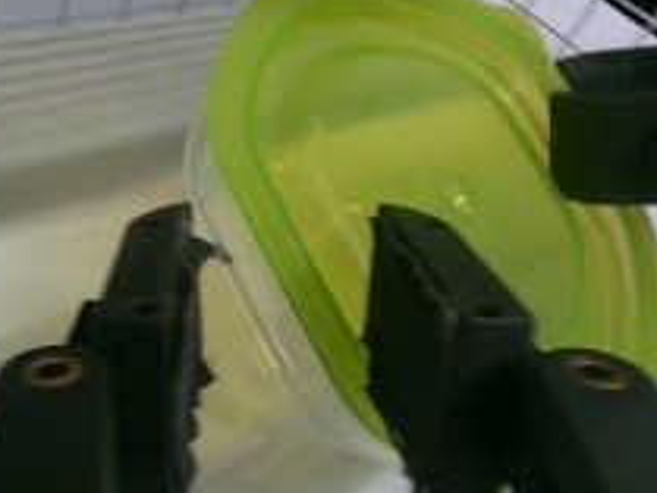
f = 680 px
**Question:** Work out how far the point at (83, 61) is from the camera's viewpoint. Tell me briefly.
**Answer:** Approximately 8.6 inches.

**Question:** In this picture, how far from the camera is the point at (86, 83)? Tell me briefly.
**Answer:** Approximately 8.3 inches.

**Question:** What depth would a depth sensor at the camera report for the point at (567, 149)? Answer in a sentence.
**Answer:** I'd estimate 5.6 inches.

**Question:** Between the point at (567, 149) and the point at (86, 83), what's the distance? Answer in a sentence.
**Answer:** That's roughly 5.8 inches.

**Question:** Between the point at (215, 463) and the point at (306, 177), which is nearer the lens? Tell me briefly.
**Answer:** Looks like the point at (306, 177).

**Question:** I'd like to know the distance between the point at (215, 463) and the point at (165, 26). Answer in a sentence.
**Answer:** The distance is about 6.6 inches.

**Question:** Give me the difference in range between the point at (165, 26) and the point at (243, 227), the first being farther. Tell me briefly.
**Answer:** 5.9 inches behind.

